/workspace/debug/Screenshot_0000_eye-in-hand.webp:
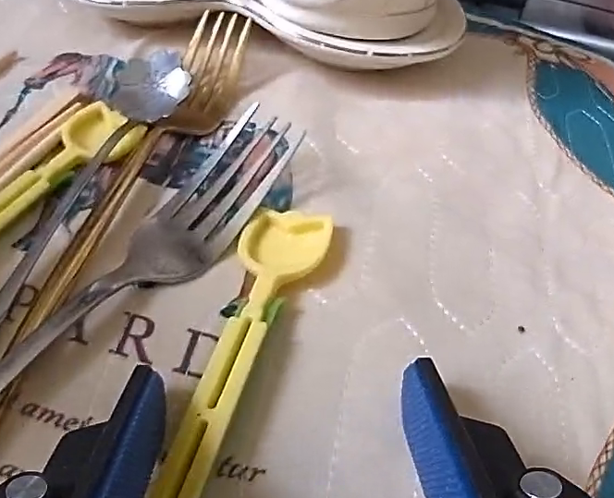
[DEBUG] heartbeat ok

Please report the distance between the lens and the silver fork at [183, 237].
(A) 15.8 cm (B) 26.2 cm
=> A
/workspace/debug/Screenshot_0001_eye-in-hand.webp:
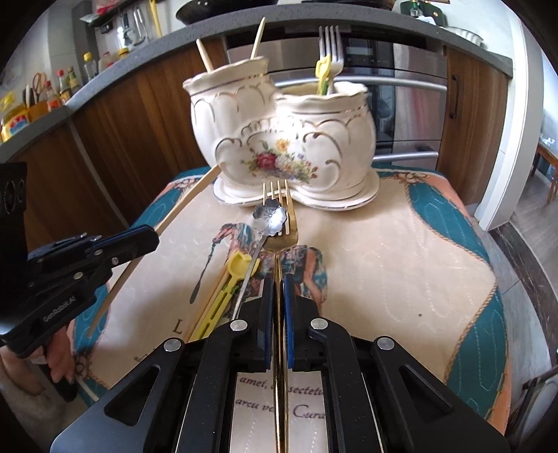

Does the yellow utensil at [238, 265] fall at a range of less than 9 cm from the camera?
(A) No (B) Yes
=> A
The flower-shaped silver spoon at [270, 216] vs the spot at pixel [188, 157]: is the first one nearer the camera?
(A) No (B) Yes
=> B
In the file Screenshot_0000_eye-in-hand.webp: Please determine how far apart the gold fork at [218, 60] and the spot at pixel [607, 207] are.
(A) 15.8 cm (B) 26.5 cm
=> A
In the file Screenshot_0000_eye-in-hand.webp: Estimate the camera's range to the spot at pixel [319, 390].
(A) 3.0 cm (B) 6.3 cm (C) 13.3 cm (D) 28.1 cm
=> C
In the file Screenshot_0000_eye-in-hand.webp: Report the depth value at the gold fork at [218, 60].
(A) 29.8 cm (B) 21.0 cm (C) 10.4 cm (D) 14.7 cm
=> B
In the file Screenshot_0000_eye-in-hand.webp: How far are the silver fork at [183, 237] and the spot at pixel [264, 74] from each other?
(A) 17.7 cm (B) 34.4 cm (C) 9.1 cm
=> C
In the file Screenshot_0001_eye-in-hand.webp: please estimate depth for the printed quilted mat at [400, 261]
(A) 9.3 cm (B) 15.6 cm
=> B
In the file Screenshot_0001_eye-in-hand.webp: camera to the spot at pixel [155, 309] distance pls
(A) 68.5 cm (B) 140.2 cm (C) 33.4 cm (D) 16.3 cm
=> D
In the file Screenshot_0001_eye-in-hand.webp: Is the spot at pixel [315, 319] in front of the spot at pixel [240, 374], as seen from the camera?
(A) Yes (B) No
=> A
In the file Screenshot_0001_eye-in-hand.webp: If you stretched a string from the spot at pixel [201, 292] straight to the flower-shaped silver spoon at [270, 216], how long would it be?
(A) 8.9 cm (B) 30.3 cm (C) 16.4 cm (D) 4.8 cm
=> A
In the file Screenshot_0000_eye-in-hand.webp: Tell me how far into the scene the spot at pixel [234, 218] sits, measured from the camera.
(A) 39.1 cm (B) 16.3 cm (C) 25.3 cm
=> B
